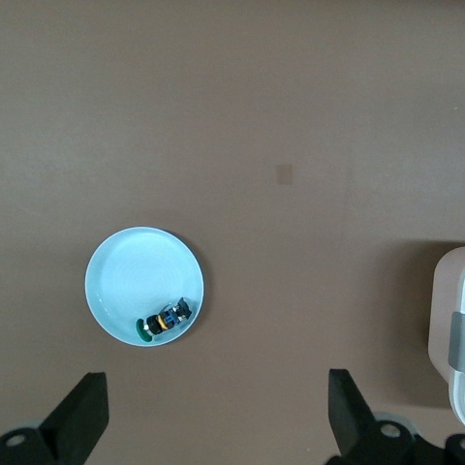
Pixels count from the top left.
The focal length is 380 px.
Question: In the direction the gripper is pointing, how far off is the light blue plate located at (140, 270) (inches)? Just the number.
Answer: 16.6

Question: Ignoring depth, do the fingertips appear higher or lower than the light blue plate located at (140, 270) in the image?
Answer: lower

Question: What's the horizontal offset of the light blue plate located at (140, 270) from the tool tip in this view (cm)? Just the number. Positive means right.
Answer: -15.2

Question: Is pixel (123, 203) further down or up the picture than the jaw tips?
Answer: up

